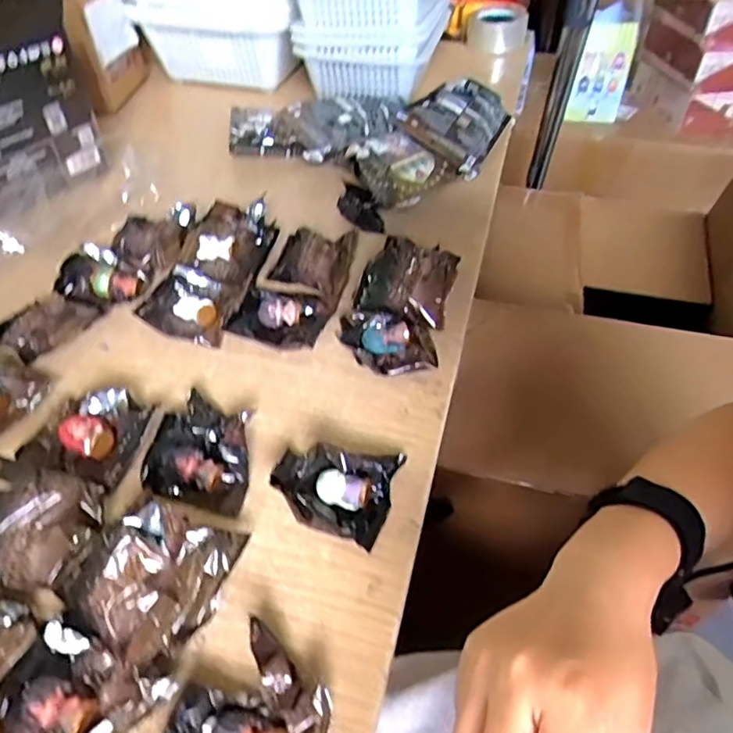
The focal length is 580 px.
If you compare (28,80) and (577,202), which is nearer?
(28,80)

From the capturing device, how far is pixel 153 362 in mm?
524

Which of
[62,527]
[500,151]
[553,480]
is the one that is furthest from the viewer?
[500,151]

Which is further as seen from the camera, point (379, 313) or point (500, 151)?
point (500, 151)

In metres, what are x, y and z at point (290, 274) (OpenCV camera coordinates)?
(-0.078, -0.094, 0.594)

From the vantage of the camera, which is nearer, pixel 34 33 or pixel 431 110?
pixel 34 33

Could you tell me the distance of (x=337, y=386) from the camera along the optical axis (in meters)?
0.507

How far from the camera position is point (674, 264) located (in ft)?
3.555

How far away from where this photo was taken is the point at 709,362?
66.2 centimetres

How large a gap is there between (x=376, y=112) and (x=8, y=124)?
0.440m

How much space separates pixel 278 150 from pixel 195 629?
624 millimetres

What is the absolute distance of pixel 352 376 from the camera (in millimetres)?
515

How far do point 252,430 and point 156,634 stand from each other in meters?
0.180

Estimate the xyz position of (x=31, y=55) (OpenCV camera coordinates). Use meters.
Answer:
(-0.362, -0.336, 0.628)

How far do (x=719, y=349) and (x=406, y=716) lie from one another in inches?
20.24

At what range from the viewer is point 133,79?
3.117 ft

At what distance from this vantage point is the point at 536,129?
1.323m

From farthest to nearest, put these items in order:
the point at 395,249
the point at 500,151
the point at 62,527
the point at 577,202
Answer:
the point at 577,202 → the point at 500,151 → the point at 395,249 → the point at 62,527

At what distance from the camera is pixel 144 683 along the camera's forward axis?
32.7 centimetres

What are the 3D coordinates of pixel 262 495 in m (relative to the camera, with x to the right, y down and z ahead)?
(-0.077, 0.096, 0.433)

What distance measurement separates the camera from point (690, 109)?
4.103 ft

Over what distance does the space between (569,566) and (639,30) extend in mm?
1413

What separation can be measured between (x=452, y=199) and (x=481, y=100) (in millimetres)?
219
